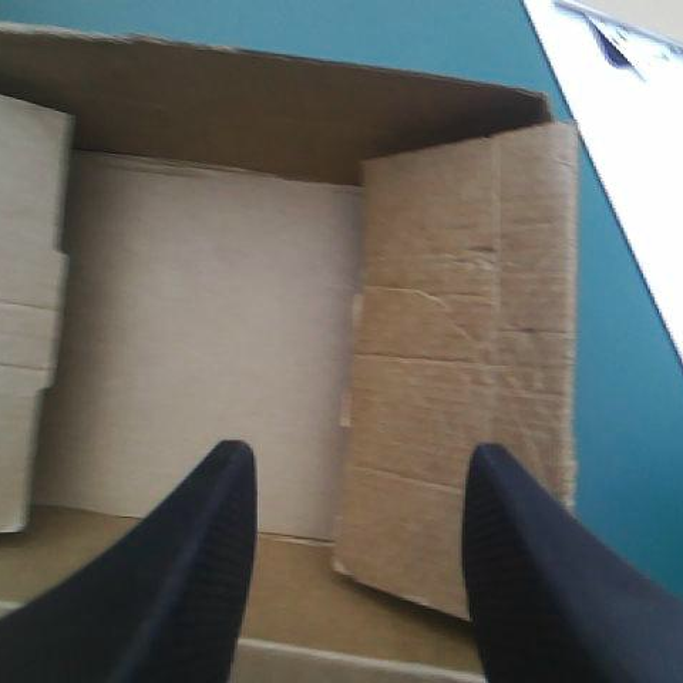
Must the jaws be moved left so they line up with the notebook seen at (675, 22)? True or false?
false
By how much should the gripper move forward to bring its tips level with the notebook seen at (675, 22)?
36.0 cm
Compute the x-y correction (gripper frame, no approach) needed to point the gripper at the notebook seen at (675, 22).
19.2 cm right, 8.4 cm up
